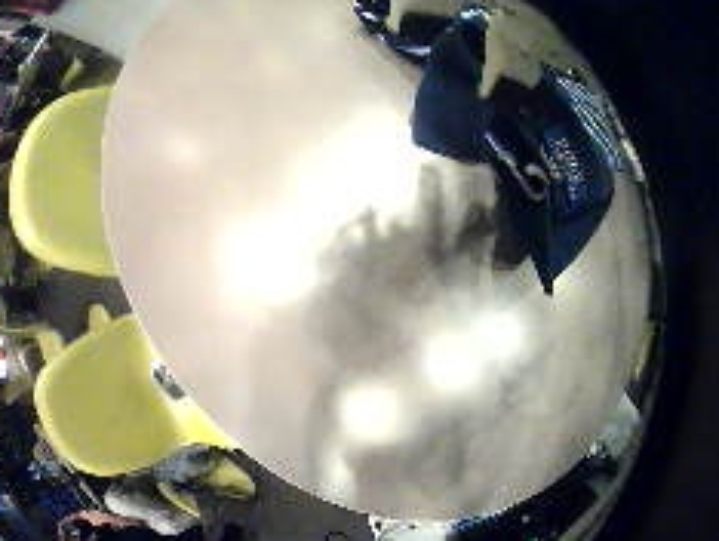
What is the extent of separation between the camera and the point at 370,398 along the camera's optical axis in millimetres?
174

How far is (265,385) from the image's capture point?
0.558 ft

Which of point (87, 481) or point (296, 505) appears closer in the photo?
point (87, 481)

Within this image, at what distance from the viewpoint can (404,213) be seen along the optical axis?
6.65 inches

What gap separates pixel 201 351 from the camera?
16.7 cm

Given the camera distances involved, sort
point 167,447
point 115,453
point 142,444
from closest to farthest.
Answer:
point 115,453 → point 142,444 → point 167,447

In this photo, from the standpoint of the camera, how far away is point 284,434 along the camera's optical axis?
0.173 meters

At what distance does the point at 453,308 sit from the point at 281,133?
0.595 ft

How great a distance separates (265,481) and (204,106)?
1683mm

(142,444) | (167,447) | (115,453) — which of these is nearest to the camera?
(115,453)

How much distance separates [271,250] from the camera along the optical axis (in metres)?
0.166

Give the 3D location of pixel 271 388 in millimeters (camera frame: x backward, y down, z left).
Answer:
(-170, 102, 68)

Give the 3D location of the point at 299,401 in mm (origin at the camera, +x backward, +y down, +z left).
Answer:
(-172, 110, 43)

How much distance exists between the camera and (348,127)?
0.541 feet

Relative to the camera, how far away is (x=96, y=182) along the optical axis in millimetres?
217

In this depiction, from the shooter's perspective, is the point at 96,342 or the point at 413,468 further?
the point at 96,342

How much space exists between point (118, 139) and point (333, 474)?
0.452 metres

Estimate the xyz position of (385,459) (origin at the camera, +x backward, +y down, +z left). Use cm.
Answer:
(-17.7, 16.4, -4.0)

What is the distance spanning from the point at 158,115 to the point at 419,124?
0.248 metres

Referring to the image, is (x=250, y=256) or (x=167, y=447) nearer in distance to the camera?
(x=250, y=256)

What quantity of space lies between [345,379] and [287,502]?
1615 mm

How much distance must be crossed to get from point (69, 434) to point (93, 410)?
105 mm

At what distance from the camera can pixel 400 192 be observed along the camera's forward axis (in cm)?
16.8
